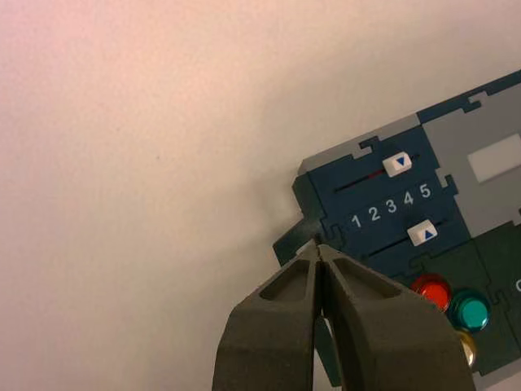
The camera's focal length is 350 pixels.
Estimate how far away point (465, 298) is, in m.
0.27
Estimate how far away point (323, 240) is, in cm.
27.0
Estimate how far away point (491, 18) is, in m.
0.38
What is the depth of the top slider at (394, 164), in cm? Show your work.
Real span: about 2.0 cm
Edges: (385, 169), (410, 158)
Span in the image = sqrt((410 - 385)^2 + (169 - 158)^2) = 27 px
Distance = focal length * real span / span in the image = 350 * 2.0 / 27 = 25.9 cm
